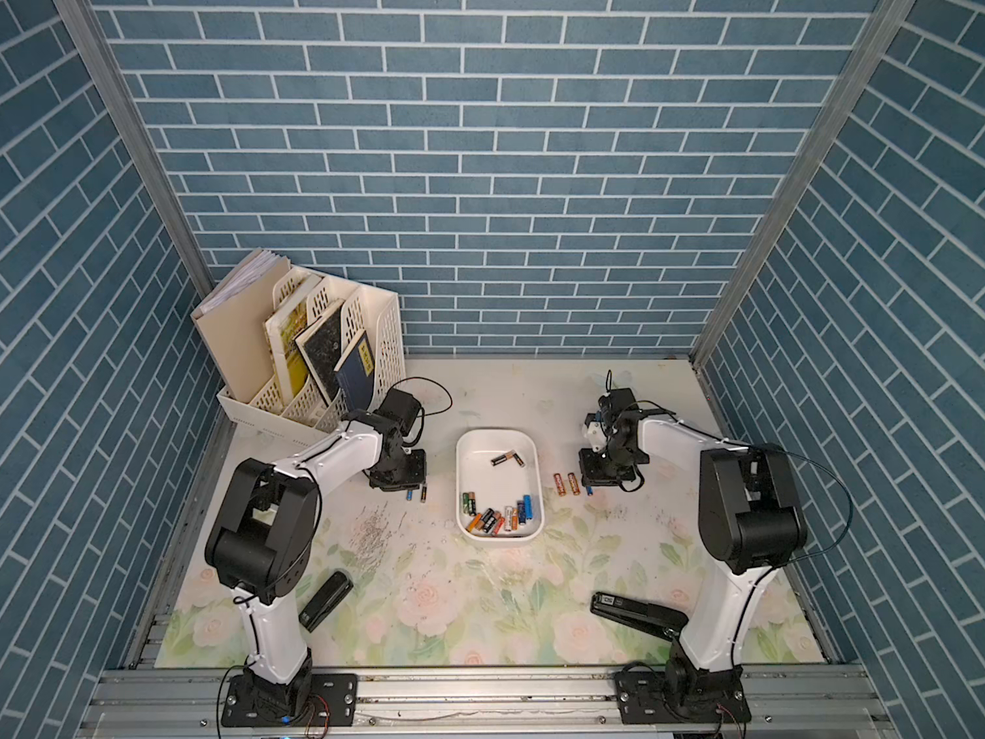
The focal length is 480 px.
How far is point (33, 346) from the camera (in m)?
0.646
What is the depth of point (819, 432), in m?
0.873
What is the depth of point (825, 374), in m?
0.855
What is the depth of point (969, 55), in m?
0.623
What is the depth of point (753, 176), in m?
0.918
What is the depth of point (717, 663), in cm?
63.4
